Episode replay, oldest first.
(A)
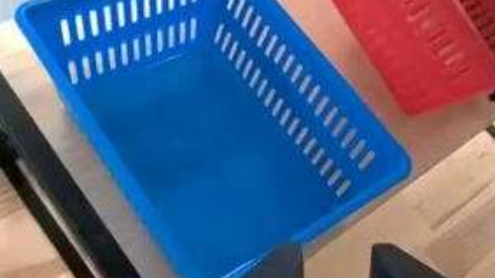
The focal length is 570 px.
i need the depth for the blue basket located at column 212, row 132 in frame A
The camera is 0.306 meters from the blue basket located at column 212, row 132 in frame A.
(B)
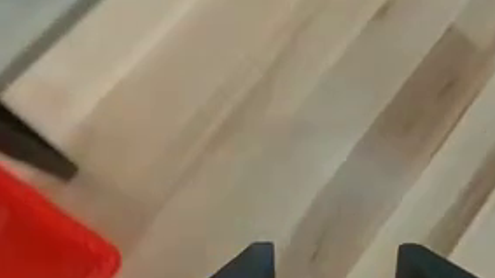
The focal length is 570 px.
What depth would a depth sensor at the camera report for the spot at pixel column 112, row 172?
The spot at pixel column 112, row 172 sits about 0.339 meters away.
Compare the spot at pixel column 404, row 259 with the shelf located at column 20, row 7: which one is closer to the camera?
Should be the spot at pixel column 404, row 259.
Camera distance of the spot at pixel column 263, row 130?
The camera is 0.354 meters from the spot at pixel column 263, row 130.
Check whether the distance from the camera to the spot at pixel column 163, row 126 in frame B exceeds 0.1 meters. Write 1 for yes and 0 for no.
1
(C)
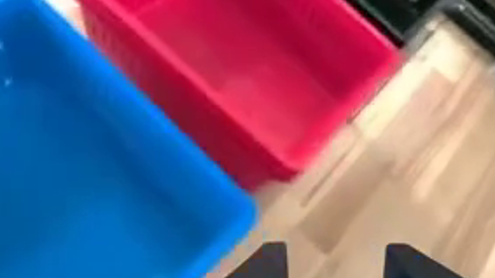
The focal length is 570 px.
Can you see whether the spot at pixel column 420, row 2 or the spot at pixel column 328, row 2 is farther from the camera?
That would be the spot at pixel column 420, row 2.
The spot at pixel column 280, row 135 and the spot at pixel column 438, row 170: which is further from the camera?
The spot at pixel column 438, row 170 is the more distant one.
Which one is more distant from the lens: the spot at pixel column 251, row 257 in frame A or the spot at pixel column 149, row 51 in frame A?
The spot at pixel column 149, row 51 in frame A is further.
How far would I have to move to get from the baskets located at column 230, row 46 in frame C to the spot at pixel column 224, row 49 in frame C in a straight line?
I get 0.006 meters.
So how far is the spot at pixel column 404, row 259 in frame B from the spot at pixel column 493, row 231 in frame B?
Around 0.292 meters.
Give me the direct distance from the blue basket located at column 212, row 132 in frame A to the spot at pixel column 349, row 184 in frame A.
Roughly 0.078 meters.
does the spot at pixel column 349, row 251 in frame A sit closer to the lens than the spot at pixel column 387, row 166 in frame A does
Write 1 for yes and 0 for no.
0
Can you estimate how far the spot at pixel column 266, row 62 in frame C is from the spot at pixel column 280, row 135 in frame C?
Straight line: 0.057 meters.
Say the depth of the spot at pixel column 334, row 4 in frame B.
Looks like 0.379 meters.
